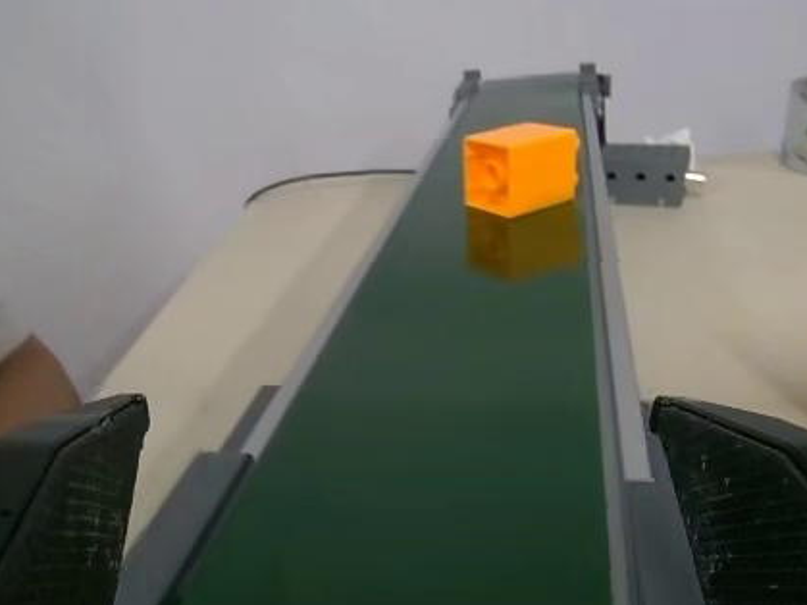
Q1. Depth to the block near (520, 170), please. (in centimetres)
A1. 31.3

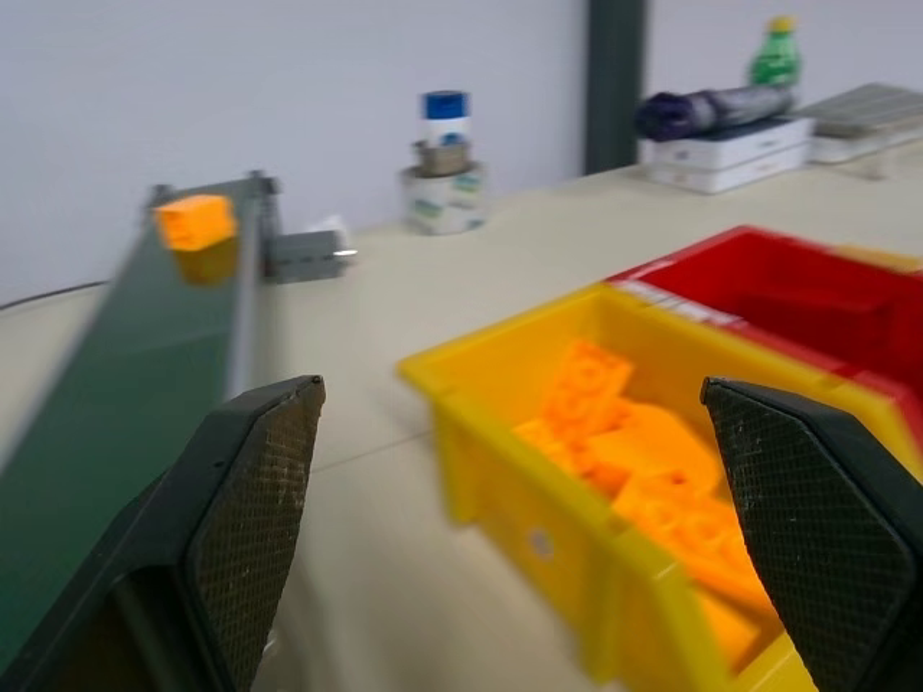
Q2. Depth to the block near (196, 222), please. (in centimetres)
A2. 42.7

